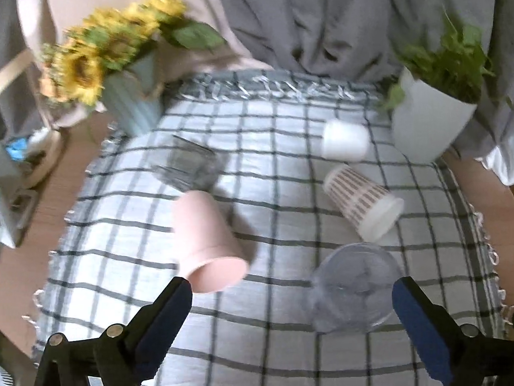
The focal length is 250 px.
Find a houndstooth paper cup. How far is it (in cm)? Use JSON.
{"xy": [371, 209], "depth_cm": 27.4}
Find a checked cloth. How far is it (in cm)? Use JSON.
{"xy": [246, 374], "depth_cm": 22.0}
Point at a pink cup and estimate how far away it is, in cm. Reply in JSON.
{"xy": [211, 258], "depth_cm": 21.9}
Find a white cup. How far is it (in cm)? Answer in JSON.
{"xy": [347, 142], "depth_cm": 35.5}
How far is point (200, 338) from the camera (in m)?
0.238
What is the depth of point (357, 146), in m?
0.360
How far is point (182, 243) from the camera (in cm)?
23.8
